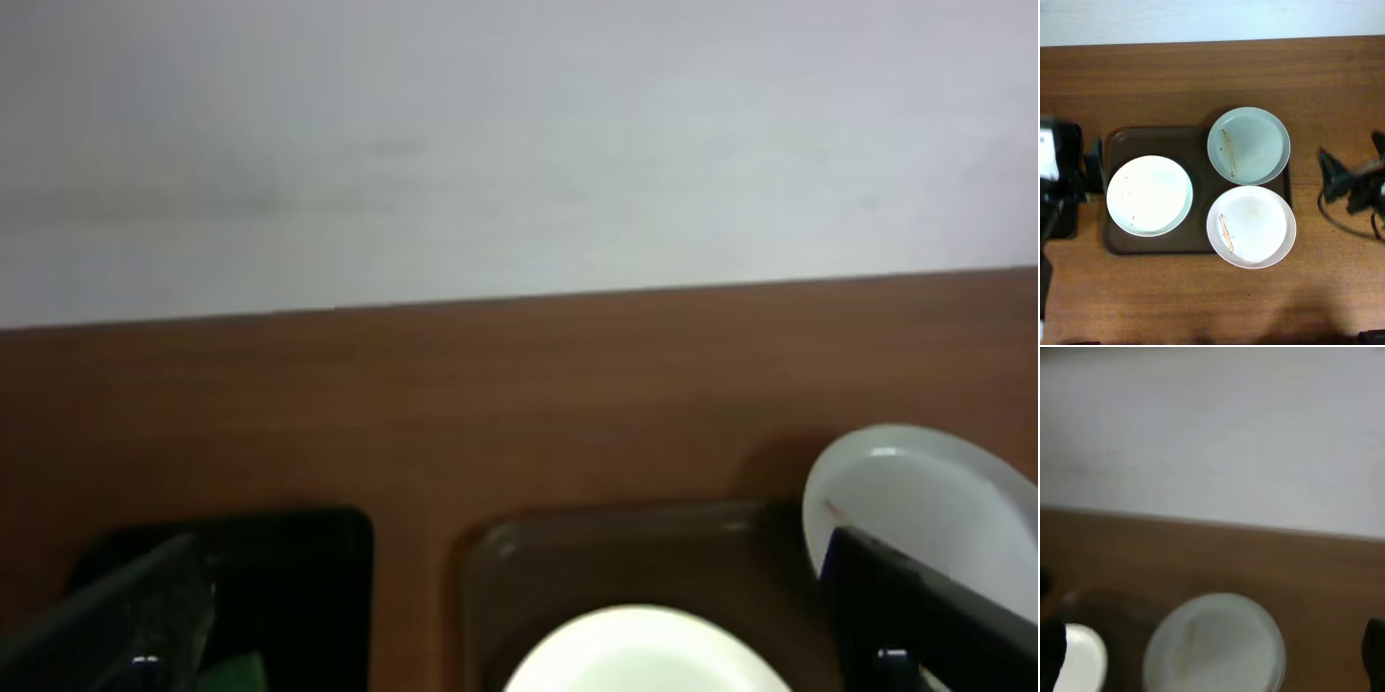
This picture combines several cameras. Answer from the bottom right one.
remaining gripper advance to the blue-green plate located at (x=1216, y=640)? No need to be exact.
26 centimeters
